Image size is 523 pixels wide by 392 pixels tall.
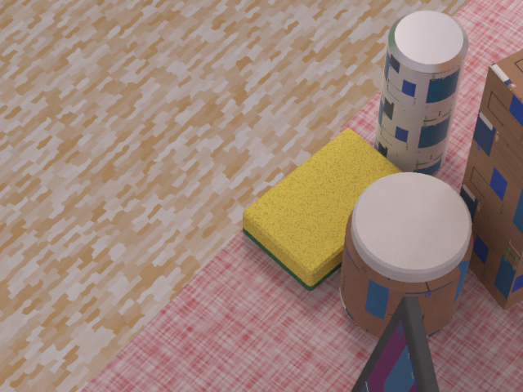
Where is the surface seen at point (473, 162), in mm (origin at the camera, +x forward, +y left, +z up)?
(919, -136, 21)

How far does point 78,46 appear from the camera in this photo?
2252mm

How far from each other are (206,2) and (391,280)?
1.46 meters

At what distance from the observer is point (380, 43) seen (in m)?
2.26

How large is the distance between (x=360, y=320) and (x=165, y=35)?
1367mm

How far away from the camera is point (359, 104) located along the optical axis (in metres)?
2.19

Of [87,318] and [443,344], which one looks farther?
[87,318]

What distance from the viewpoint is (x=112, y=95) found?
7.220 ft

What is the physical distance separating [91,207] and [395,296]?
1226 mm

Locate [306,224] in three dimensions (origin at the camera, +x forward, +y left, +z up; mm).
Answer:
(988, -31, -19)

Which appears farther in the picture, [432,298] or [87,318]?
[87,318]

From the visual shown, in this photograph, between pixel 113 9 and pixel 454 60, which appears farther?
pixel 113 9

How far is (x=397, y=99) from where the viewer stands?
96.4 cm

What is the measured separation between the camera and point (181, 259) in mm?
2044

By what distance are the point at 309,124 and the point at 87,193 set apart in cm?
35.2

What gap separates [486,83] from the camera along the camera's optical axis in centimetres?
85.5

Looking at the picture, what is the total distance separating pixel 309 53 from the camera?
224.8 centimetres
